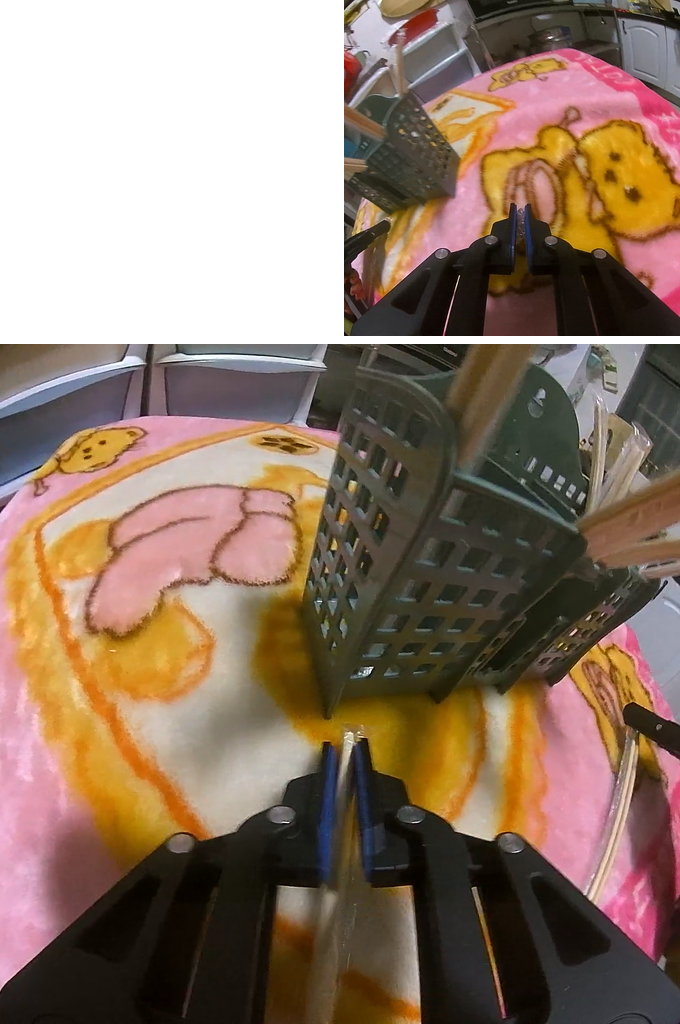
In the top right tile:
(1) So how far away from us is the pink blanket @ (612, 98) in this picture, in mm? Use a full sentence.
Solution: From where the picture was taken, the pink blanket @ (612, 98) is about 169 millimeters away.
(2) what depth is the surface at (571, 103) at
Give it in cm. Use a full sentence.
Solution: From the lens, the surface at (571, 103) is about 18.5 centimeters away.
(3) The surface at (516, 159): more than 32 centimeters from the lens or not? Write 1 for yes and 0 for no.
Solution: 0
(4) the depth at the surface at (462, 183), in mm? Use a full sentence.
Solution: The surface at (462, 183) is at a depth of 190 millimeters.
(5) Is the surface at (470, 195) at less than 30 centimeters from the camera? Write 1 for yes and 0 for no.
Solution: 1
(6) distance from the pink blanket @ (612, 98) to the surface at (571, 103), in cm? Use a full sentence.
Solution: Going straight from the pink blanket @ (612, 98) to the surface at (571, 103) covers 6.1 centimeters.
